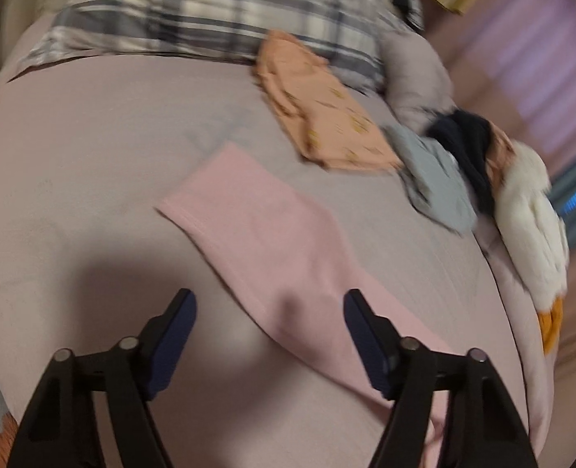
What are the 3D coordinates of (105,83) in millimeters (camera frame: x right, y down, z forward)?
(-185, -155, 172)

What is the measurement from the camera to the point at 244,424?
0.117 metres

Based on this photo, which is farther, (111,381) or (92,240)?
(92,240)

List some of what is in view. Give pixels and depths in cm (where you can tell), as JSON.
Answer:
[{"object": "plaid pillow", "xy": [207, 13]}, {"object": "dark garment", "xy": [470, 152], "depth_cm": 46.0}, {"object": "folded orange garment", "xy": [321, 119], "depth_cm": 27.9}]

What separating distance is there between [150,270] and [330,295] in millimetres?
135

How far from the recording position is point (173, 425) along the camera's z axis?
0.097m

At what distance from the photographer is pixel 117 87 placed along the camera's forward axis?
17.8 cm

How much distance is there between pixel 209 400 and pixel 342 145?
284mm

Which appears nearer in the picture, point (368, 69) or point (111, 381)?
point (111, 381)

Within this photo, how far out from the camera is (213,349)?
13.2 centimetres

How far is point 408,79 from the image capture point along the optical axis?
1.671 ft

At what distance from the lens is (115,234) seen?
0.425ft

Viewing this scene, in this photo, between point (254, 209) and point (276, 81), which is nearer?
point (254, 209)

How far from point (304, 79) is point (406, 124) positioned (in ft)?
1.189

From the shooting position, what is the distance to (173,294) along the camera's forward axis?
0.441 feet

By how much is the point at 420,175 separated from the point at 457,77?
1157 millimetres

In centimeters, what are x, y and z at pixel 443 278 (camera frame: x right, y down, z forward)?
(22.9, 6.6, 31.5)

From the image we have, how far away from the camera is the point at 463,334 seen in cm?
28.4
